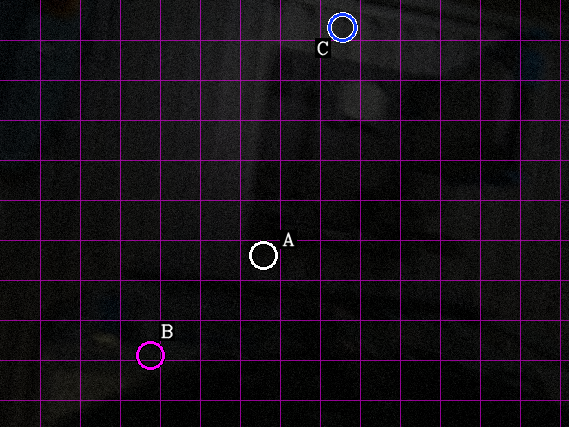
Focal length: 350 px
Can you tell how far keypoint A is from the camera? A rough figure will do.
40 cm, roughly.
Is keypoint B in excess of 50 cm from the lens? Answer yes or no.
no
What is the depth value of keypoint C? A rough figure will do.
41 cm or so.
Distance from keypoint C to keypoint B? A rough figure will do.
Roughly 39 cm.
